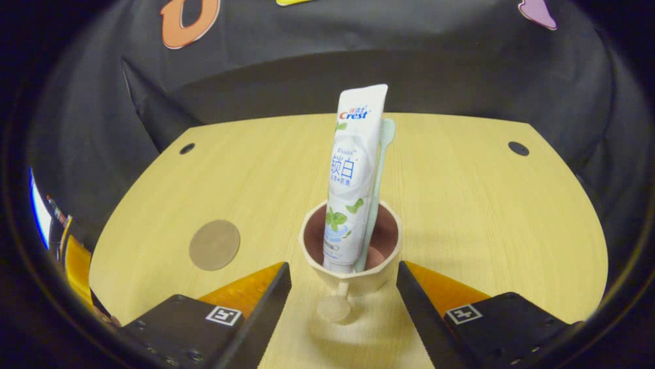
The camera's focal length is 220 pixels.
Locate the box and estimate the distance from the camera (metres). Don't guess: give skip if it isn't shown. skip
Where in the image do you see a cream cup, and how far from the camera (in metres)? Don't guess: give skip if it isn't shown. (368, 281), 0.131 m
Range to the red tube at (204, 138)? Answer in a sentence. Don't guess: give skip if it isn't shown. skip
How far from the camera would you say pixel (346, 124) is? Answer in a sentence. The camera sees pixel (346, 124) at a depth of 0.119 m.
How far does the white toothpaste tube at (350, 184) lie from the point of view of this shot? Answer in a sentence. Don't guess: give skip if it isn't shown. Along the camera's viewing axis, the white toothpaste tube at (350, 184) is 0.119 m out.
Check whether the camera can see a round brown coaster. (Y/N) Y
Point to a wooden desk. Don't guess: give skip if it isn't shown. (457, 196)
